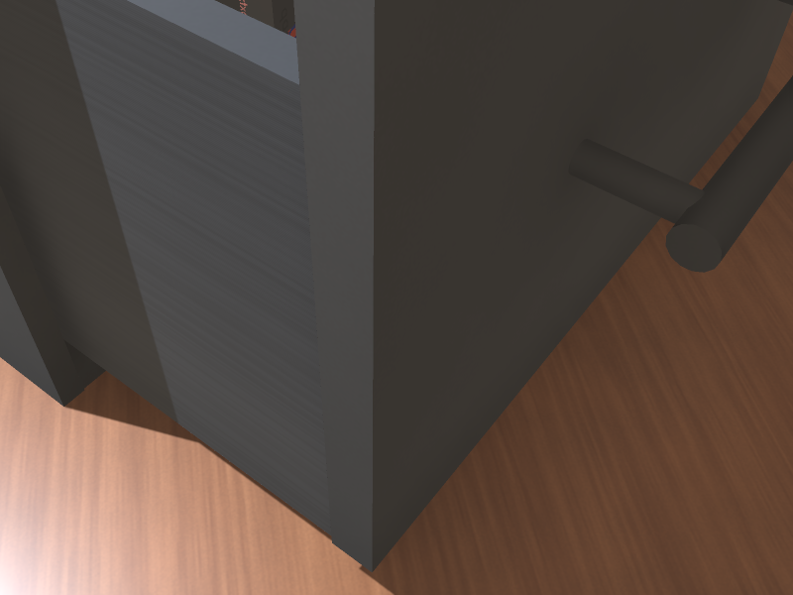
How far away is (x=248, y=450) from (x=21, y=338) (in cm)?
6.8

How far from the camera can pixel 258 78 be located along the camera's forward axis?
122 millimetres

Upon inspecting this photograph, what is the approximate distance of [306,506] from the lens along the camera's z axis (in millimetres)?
211

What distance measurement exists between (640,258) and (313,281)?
6.77 inches

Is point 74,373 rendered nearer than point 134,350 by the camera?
No

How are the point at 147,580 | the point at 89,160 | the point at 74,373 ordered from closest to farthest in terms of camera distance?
the point at 89,160 < the point at 147,580 < the point at 74,373

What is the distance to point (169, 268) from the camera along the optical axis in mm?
178

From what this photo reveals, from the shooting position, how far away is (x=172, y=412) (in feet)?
0.755

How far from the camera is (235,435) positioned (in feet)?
0.697

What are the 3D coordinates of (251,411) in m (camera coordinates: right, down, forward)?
(-0.032, 0.025, 0.197)

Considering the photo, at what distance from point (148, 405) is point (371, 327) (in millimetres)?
127

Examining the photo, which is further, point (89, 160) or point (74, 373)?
point (74, 373)

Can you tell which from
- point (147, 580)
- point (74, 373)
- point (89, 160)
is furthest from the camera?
point (74, 373)

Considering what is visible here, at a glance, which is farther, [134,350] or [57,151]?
[134,350]

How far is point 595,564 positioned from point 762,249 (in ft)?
0.426

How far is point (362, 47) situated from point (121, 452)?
165mm

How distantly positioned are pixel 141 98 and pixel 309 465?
0.289 feet

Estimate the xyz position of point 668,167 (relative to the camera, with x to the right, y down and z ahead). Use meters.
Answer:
(0.079, -0.038, 0.259)

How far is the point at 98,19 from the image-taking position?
5.42 inches

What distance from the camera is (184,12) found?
12.8cm

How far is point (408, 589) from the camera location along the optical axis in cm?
21.2

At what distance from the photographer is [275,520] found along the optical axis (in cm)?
22.4

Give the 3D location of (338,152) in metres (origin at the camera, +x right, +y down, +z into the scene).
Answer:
(-0.008, -0.019, 0.117)
